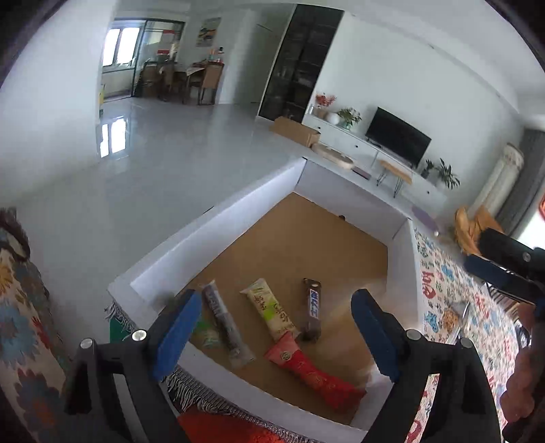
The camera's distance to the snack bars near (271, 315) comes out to 0.26 meters.
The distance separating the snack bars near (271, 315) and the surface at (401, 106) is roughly 3.12 meters.
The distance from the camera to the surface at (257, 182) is 0.36 meters.
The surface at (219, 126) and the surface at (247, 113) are 1.01 meters apart.
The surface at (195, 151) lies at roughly 1.85 meters from the camera.
